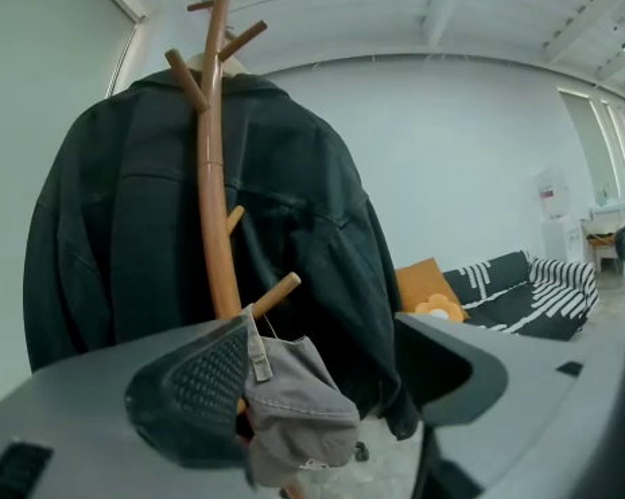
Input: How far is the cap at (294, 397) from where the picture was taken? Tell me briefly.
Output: 0.207 metres, roughly.
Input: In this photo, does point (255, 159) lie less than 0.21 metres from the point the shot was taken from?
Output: No.
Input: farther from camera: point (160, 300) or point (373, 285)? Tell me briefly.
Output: I think point (373, 285).
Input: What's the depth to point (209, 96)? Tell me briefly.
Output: It's about 0.220 metres away.
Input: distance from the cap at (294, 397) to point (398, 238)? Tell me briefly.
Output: My estimate is 1.600 metres.
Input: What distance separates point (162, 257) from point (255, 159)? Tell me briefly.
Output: About 0.202 metres apart.
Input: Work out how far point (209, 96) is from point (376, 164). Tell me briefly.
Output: Looks like 1.610 metres.
